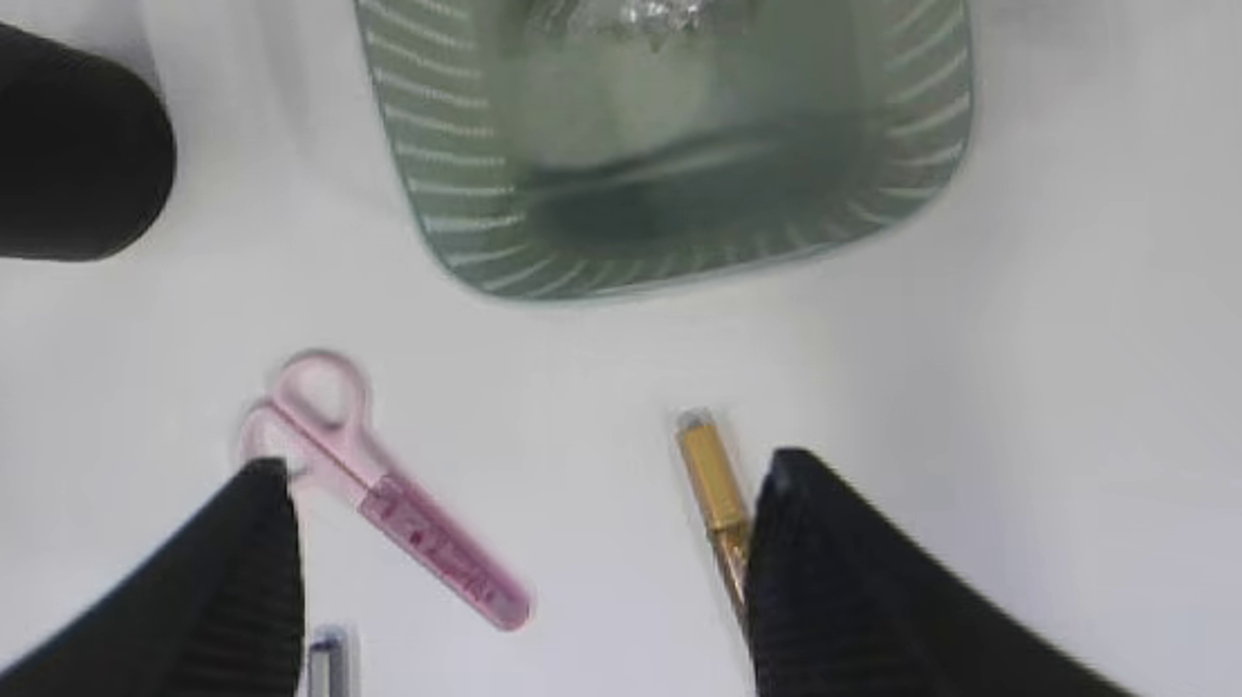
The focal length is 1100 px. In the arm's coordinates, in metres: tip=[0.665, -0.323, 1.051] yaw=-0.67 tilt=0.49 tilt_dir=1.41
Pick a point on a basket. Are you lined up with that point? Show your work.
Basket: at (456, 184)
Going straight down, the gripper lands at: (695, 325)
Gap right in the picture ~ -0.067 m
Gap up in the picture ~ 0.045 m
Picture right, in the arm's axes = (cos(yaw), sin(yaw)) = (cos(-0.67), sin(-0.67)) = (0.784, -0.621)
Picture up, in the arm's axes = (-sin(yaw), cos(yaw)) = (0.621, 0.784)
Move = gap right * picture right + gap up * picture up = -0.067 * (0.784, -0.621) + 0.045 * (0.621, 0.784) = (-0.025, 0.077) m
Target = tip + move = (0.665, -0.323) + (-0.025, 0.077) = (0.640, -0.246) m
Distance to move = sqrt((-0.025)**2 + 0.077**2) = 0.081 m
Lined up (within 0.02 m)? 0.081 >= 0.02, so no
